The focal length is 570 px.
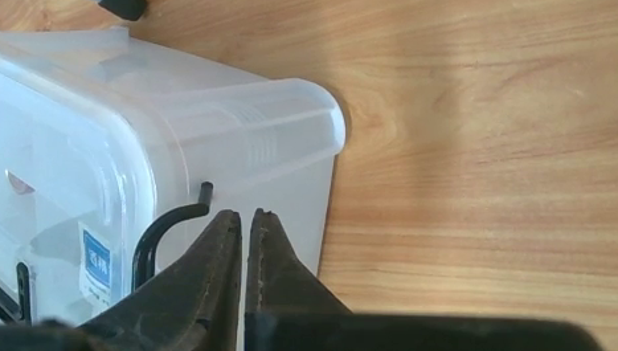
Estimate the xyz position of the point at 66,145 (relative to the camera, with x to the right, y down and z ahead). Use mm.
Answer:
(-85, -11, 193)

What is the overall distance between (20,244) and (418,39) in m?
0.194

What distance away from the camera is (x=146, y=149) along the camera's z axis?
0.173 m

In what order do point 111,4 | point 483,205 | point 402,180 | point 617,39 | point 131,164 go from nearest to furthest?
point 131,164, point 617,39, point 483,205, point 402,180, point 111,4

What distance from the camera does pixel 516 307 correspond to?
0.247 m

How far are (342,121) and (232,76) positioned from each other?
64 mm

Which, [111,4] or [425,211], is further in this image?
[111,4]

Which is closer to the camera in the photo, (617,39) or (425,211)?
(617,39)

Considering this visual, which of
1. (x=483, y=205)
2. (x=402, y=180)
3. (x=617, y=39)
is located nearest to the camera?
(x=617, y=39)

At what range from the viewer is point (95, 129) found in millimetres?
177

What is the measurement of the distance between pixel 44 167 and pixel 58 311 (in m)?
0.067

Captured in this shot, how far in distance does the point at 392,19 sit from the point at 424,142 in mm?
56

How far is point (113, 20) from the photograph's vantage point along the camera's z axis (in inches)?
14.77

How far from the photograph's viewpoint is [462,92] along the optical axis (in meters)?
0.240

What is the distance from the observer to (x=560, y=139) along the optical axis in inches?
8.71

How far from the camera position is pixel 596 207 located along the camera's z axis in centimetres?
21.9

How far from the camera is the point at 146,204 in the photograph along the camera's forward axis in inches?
6.92

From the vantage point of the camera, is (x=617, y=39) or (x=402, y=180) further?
(x=402, y=180)

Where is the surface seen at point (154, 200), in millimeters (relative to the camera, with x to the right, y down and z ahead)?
(-49, 8, 176)

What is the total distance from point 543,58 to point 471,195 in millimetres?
63

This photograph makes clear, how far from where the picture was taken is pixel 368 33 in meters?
0.260

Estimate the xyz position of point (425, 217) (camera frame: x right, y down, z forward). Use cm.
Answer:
(5.2, 1.9, 26.4)

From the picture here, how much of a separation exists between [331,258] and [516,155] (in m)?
0.113
